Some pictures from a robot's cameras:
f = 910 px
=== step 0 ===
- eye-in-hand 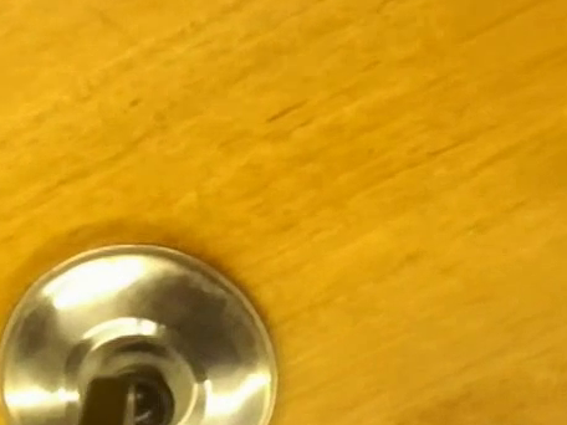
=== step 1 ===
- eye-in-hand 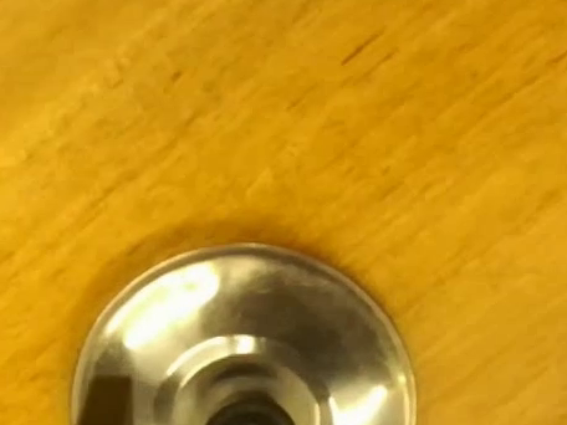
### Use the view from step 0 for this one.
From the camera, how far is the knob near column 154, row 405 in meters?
approx. 0.290 m

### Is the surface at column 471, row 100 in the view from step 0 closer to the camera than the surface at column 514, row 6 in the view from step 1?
no

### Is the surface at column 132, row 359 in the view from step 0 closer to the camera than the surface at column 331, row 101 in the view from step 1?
no

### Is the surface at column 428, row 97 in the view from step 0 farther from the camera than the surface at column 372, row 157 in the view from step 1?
yes

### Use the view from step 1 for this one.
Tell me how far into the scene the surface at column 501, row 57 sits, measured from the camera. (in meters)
approx. 0.247 m

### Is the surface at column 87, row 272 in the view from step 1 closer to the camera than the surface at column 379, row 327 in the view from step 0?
yes

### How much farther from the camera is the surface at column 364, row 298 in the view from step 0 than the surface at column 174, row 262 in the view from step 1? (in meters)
0.073 m

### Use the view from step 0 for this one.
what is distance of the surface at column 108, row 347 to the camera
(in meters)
approx. 0.297 m

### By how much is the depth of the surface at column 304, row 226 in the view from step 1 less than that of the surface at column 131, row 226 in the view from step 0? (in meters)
0.052 m

